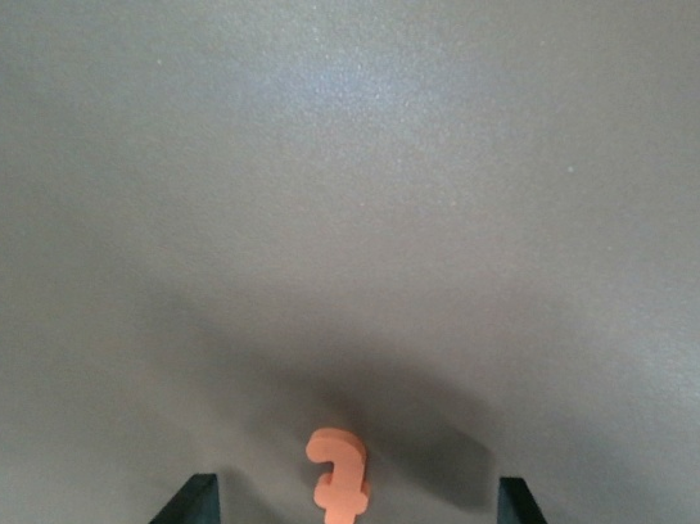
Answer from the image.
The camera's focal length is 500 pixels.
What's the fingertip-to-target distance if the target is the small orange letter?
16 millimeters
